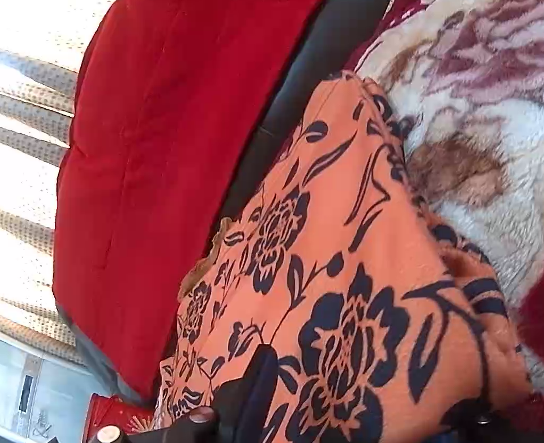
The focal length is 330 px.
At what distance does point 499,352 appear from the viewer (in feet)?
0.205

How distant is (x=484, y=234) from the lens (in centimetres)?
10.4

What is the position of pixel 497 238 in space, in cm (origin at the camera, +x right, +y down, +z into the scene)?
(8.1, 0.4, 9.8)

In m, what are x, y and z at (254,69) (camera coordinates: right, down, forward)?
(-0.036, -0.230, 0.461)

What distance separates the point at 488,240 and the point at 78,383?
1746 mm

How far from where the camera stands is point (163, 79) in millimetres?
542

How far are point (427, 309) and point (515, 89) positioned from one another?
4.50 inches

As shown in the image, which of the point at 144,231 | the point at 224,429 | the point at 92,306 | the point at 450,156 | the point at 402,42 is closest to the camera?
the point at 224,429

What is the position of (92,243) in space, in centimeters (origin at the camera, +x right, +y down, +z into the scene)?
(-47.8, 4.1, 77.0)

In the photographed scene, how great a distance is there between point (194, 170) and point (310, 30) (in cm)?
29.6

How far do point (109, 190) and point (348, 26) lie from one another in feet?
1.922

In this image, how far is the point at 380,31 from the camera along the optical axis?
333 mm

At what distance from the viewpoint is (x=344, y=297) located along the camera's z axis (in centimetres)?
11.8

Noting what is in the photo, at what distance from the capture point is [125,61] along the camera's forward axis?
0.567 m

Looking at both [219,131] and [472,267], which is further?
[219,131]

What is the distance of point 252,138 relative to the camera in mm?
490

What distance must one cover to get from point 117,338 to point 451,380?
959mm

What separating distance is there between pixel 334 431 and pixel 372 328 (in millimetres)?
40

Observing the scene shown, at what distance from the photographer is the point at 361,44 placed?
0.393 metres

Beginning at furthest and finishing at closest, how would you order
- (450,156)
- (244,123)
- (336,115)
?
(244,123), (336,115), (450,156)

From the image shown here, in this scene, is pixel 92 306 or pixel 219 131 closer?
pixel 219 131

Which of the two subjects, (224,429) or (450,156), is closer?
(224,429)

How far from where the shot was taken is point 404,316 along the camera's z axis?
0.086 m
